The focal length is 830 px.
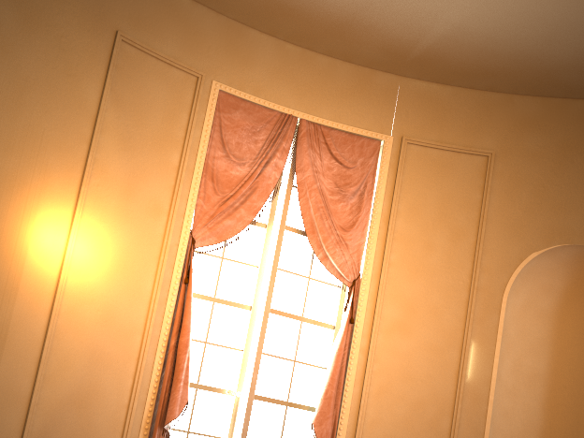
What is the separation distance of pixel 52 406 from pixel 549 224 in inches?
145

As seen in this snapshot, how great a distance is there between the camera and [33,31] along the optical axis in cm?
498

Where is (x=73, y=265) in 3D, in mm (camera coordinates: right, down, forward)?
(-1352, 286, 5089)

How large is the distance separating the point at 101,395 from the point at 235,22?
279 cm

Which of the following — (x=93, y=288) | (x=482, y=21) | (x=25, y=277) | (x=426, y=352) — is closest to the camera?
(x=25, y=277)

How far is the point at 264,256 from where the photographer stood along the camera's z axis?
6.05 metres

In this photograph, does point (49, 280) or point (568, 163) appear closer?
point (49, 280)

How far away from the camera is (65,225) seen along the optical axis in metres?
5.08

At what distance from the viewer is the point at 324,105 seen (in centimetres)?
625

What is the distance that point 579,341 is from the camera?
619 cm

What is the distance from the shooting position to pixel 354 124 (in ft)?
20.6

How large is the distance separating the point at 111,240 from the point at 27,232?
58cm

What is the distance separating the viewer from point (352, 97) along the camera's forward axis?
6326mm

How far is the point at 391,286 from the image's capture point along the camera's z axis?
237 inches

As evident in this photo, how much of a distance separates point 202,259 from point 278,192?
0.73 meters

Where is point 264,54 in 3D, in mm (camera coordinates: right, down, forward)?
(-203, -1187, 6141)

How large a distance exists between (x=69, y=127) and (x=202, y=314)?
1.59m

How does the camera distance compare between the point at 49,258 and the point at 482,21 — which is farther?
the point at 482,21

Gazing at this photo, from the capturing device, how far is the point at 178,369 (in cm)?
529

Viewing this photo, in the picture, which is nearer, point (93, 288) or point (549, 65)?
point (93, 288)

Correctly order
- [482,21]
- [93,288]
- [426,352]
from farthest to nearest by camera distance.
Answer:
[426,352], [482,21], [93,288]

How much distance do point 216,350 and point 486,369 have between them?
6.27 ft

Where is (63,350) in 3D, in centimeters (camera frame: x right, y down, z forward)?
(-140, 80, 498)
